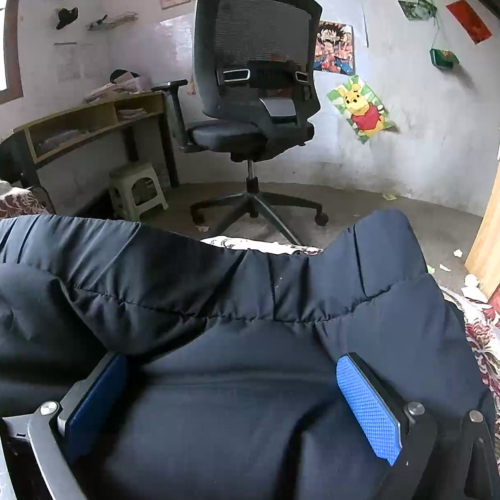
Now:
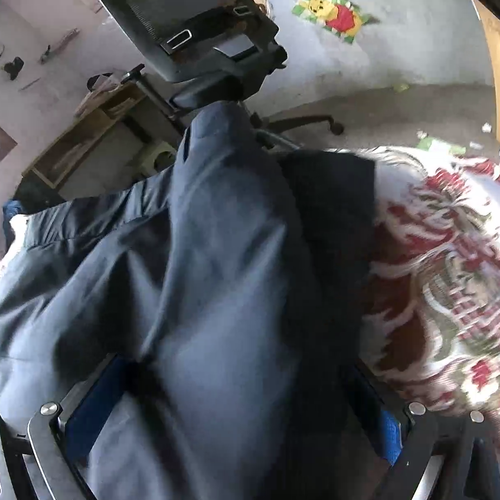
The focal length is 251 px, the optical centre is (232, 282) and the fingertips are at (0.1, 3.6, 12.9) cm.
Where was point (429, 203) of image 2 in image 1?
[475, 350]
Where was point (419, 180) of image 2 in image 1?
[465, 325]
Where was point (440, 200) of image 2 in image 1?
[477, 347]
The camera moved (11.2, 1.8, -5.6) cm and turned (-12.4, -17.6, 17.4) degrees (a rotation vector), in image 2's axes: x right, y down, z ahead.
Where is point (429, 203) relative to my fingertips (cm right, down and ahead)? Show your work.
Match in image 1: (475, 350)
Lens distortion: too large to triangulate
Estimated depth ≈ 11.8 cm
Right of the camera ≈ 12.7 cm
Down from the camera ≈ -5.1 cm
Offset = (right, down, depth) − fingertips = (12.7, -5.1, 11.8) − (0.1, 3.6, 12.9) = (12.6, -8.7, -1.1) cm
Between the fingers? no
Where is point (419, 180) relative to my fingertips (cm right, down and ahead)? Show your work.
Match in image 1: (465, 325)
Lens distortion: too large to triangulate
Estimated depth ≈ 13.5 cm
Right of the camera ≈ 13.8 cm
Down from the camera ≈ -7.6 cm
Offset = (right, down, depth) − fingertips = (13.8, -7.6, 13.5) − (0.1, 3.6, 12.9) = (13.7, -11.2, 0.6) cm
Between the fingers? no
